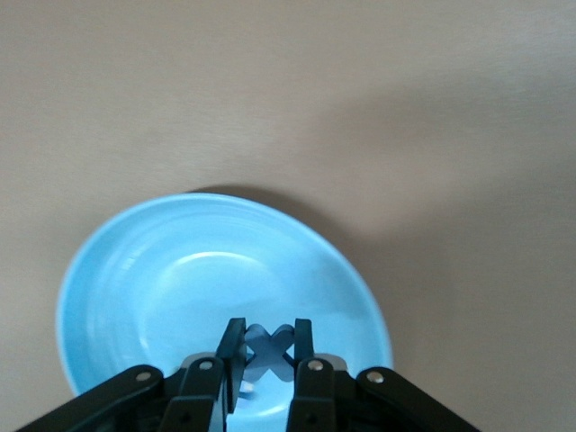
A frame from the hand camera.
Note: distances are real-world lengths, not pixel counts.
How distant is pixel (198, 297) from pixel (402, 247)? 12.7 cm.
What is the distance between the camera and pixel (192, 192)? 20.9 cm.
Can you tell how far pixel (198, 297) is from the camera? 21.8 cm.
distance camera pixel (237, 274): 21.1 cm.
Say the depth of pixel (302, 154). 19.4 cm.
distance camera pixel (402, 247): 19.7 cm.
